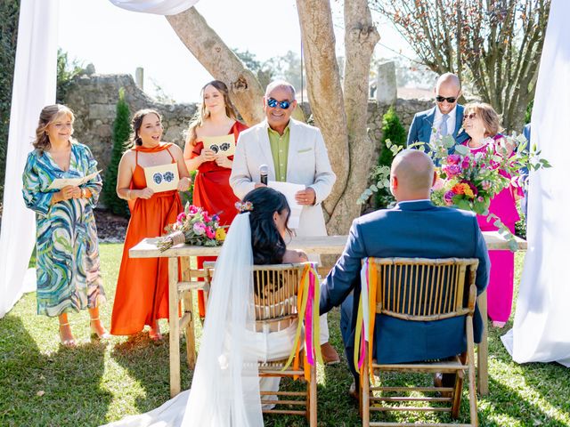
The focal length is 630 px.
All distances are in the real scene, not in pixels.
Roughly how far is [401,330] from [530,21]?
30.0 feet

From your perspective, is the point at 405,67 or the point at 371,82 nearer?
the point at 405,67

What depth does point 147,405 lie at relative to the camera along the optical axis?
12.7ft

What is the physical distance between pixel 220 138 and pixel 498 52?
755cm

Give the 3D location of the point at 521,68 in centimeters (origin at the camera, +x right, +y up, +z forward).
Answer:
(424, 260, 1123)

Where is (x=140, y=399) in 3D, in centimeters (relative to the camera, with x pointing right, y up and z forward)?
(-92, -118, 397)

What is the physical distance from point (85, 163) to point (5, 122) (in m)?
6.90

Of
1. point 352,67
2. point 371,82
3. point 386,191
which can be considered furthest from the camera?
point 371,82

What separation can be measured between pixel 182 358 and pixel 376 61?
19857 mm

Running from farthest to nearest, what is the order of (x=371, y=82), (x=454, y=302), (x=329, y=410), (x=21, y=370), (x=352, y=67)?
(x=371, y=82), (x=352, y=67), (x=21, y=370), (x=329, y=410), (x=454, y=302)

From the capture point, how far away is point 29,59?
5594 millimetres

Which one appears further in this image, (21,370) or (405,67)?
(405,67)

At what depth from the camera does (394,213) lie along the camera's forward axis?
3154 millimetres

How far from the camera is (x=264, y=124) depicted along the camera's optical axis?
4676mm

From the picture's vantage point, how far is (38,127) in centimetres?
489

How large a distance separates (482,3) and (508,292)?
6.87 metres

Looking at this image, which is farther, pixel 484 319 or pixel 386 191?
pixel 386 191

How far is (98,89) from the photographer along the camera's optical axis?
521 inches

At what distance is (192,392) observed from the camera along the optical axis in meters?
3.23

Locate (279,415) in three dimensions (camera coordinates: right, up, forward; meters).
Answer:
(-0.03, -1.19, 3.68)

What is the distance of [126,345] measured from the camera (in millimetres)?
5008

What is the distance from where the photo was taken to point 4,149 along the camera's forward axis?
10750 millimetres

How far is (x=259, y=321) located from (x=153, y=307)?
6.57 feet
